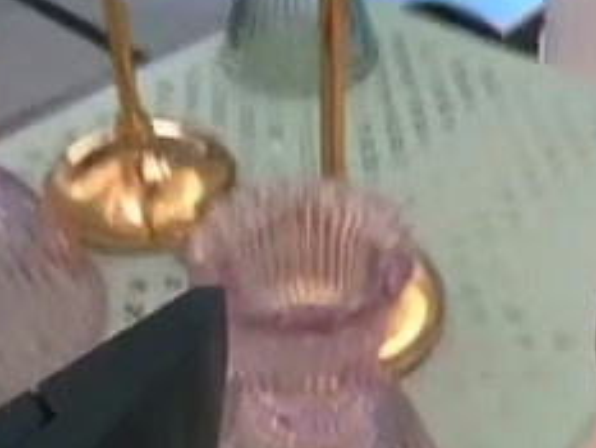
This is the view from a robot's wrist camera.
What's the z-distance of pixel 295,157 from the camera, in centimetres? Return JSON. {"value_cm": 32.3}
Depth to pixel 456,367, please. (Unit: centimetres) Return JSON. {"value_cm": 24.1}
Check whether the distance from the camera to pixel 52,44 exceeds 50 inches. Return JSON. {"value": true}
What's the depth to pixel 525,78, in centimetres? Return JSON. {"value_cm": 35.7}
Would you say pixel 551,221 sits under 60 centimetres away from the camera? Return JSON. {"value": true}
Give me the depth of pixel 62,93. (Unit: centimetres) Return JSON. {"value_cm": 236.2}
